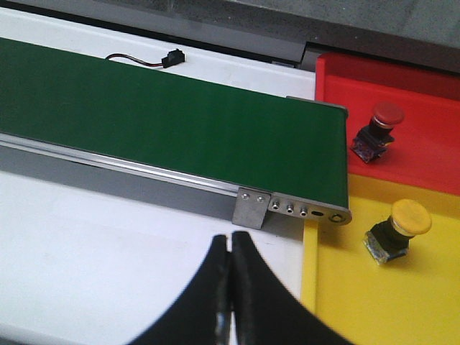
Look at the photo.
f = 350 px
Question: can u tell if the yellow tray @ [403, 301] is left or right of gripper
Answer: right

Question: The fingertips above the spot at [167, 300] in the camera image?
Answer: yep

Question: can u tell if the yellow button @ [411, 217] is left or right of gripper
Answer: right

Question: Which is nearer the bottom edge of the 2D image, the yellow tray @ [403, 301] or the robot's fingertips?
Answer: the yellow tray @ [403, 301]

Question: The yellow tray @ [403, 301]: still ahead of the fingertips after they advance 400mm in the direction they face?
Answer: nope

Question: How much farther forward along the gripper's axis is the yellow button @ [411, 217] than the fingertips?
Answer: 0.198m

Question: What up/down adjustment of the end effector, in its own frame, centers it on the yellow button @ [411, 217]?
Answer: 0.095m down

